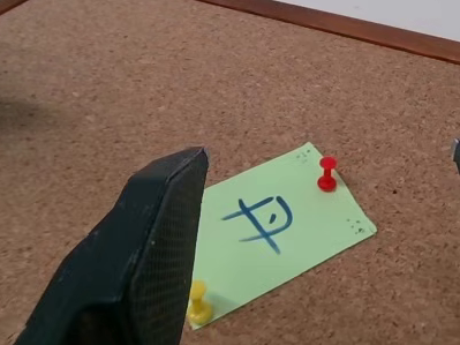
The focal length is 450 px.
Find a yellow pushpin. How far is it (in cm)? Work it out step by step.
Location: (200, 309)
Opposite edges: (198, 324), (204, 283)
Apparent size = √((204 − 198)² + (324 − 283)²) = 41 px
True size ≈ 1.3 cm
Depth = focal length × true size ÷ apparent size = 450 × 1.3 ÷ 41 = 14.3 cm
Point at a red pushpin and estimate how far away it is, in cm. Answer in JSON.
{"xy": [325, 182], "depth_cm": 18.2}
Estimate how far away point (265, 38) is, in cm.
26.6
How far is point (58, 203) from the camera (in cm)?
18.5
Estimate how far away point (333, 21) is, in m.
0.272
